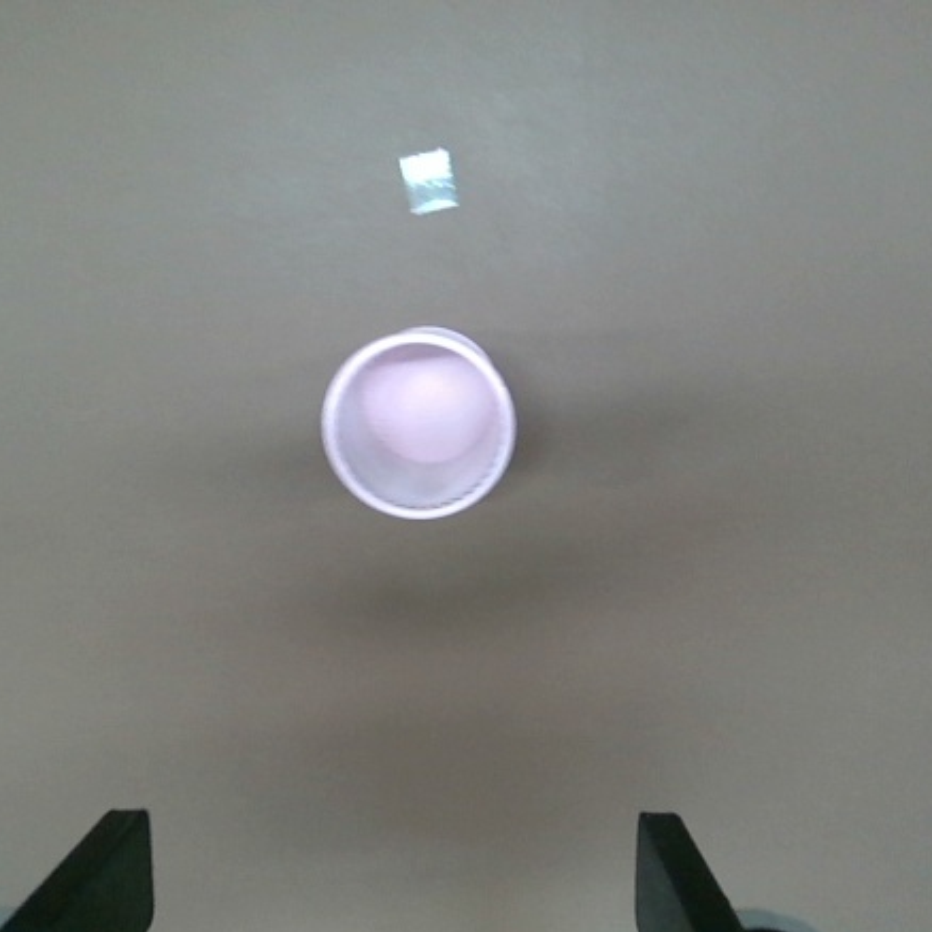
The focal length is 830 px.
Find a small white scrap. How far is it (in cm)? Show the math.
Location: (426, 171)
Opposite edges: (423, 154), (435, 210)
Size in pixels = √((435 − 423)² + (210 − 154)²) = 57 px
Actual size ≈ 3.0 cm
Distance = focal length × actual size ÷ size in pixels = 830 × 3.0 ÷ 57 = 43.7 cm
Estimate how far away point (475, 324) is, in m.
0.471
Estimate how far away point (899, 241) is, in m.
0.453
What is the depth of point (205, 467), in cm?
49.7
